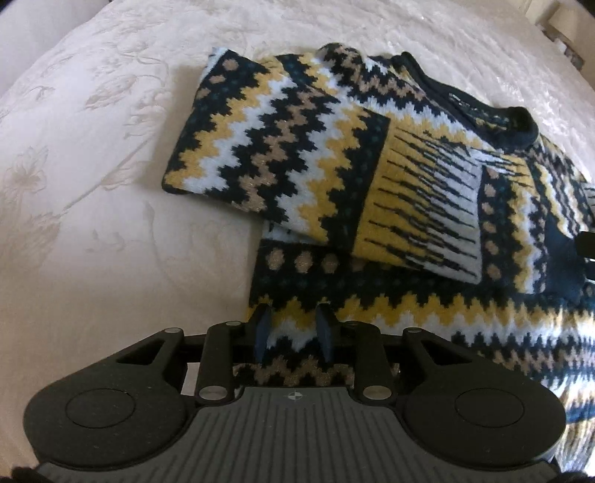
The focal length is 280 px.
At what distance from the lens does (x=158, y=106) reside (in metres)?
0.181

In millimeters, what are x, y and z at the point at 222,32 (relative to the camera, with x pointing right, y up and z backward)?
(-78, 250, -236)

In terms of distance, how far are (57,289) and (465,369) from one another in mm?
212

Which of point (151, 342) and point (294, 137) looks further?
point (294, 137)

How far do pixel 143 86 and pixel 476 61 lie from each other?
0.431 metres

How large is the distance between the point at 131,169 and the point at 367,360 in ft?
0.584

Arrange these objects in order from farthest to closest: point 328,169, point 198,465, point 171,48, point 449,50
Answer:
point 449,50, point 171,48, point 328,169, point 198,465

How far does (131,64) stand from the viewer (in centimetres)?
20.6

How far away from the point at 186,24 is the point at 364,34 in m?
0.222

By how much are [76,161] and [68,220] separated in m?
0.052

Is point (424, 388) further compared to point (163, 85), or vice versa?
point (163, 85)

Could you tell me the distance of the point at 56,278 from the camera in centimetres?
13.2

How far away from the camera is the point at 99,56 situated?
0.215m

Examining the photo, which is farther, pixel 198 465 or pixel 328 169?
pixel 328 169

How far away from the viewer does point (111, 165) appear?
159 mm

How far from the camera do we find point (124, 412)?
48mm

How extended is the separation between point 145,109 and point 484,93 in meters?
0.382

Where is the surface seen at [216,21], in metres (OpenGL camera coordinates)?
(-0.092, 0.283, -0.244)

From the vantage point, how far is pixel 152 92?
186 mm

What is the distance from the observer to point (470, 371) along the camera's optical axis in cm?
6.2

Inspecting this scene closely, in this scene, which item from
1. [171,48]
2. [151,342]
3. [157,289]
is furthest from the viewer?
[171,48]

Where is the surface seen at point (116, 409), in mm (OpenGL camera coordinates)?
(-42, -38, -48)

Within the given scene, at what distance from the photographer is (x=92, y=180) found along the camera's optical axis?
154mm
